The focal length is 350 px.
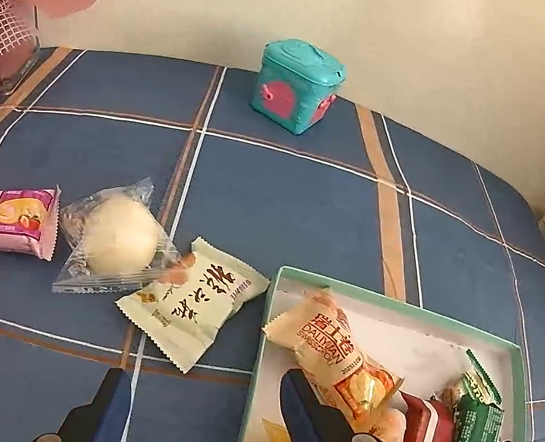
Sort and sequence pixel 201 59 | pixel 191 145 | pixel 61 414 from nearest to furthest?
pixel 61 414 → pixel 191 145 → pixel 201 59

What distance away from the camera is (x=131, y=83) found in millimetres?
363

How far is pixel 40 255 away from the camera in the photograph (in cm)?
19.2

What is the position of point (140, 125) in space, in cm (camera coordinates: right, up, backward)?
(-12.6, 10.0, -31.9)

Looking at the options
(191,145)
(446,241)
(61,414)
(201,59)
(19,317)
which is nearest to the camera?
(61,414)

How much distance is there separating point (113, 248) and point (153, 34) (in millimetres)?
347

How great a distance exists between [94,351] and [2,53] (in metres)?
0.290

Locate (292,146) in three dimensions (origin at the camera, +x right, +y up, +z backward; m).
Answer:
(0.023, 0.081, -0.367)

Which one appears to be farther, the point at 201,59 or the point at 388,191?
the point at 201,59

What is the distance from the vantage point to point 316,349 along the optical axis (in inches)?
7.93

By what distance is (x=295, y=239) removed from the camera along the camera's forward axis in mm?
292

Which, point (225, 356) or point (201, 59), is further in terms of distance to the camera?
point (201, 59)

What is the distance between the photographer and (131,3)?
364 millimetres

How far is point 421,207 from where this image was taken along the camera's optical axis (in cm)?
38.2

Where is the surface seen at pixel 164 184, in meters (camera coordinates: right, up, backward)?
(-0.090, 0.032, -0.283)

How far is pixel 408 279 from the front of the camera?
1.030ft

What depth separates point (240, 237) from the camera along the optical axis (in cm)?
27.5

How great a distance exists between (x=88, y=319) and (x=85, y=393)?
0.167 feet

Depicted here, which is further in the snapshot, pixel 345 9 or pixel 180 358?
pixel 345 9

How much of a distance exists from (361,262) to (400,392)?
0.395 feet

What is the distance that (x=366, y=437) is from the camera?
0.072 meters

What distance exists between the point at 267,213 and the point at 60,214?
0.169m

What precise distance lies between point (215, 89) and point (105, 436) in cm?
39.3
